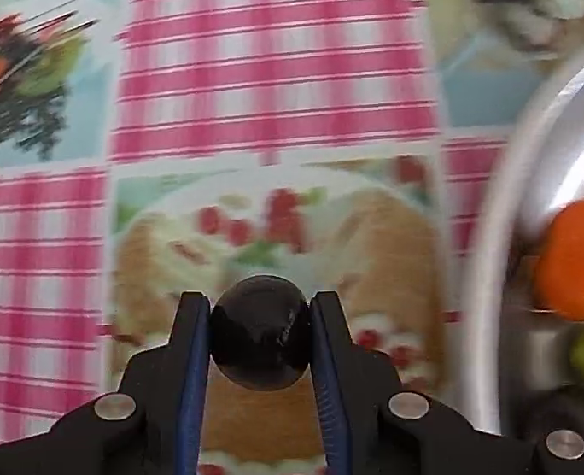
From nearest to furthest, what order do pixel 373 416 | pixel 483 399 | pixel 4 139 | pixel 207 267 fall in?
pixel 373 416, pixel 483 399, pixel 207 267, pixel 4 139

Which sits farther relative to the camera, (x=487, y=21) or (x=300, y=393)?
(x=487, y=21)

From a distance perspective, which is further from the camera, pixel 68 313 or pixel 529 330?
pixel 68 313

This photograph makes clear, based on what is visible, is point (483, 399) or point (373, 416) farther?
point (483, 399)

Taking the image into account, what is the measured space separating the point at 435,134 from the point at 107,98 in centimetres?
13.3

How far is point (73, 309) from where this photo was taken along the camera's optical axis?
18.0 centimetres

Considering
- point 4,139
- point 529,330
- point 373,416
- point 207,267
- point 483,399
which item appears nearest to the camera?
point 373,416

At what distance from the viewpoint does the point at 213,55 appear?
20.3cm

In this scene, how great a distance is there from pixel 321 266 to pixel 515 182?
6.9 centimetres

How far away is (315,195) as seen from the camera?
18.2 centimetres

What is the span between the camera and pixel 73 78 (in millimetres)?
208

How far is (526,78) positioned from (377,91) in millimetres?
62

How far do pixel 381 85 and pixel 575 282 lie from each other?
10.2cm

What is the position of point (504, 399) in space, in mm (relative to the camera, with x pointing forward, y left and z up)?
(140, -62, -48)

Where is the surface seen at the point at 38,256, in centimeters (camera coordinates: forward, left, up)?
(18.6, 9.8, -0.9)

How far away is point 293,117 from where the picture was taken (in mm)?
191

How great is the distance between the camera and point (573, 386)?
140mm

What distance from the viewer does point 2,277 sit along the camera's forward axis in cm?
18.6

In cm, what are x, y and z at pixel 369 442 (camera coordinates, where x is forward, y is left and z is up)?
(8.0, -1.3, -3.4)

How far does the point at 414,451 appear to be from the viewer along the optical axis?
78 millimetres

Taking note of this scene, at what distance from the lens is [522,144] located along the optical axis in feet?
0.47

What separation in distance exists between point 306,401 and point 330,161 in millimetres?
83

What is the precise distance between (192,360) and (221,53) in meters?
0.14
